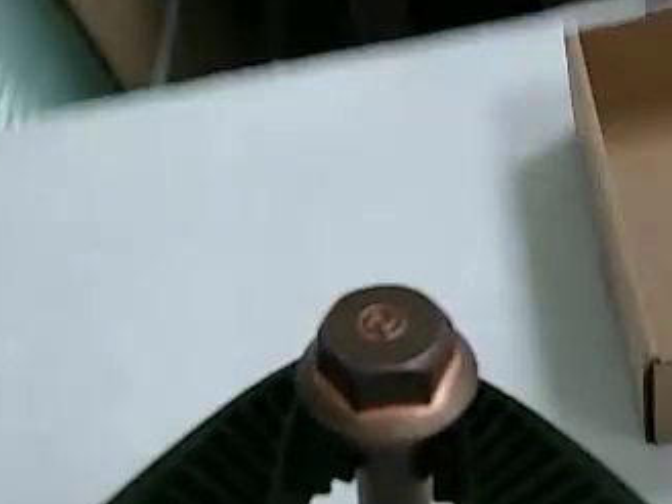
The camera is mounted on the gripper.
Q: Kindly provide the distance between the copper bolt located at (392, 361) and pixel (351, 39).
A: 155.8 cm
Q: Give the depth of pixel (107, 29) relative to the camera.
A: 121.6 cm
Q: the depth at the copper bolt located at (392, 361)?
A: 11.3 cm
